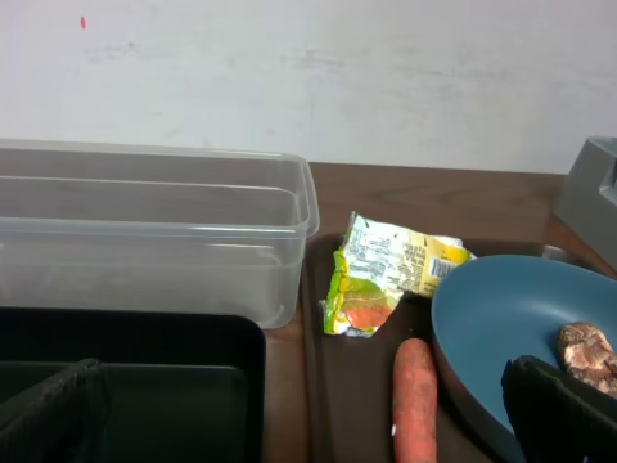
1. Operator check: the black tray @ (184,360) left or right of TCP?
Left!
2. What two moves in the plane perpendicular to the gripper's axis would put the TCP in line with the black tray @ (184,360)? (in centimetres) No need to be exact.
You'd move 9 cm left and 13 cm down.
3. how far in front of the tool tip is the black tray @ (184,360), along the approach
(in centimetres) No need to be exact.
Still 15 cm.
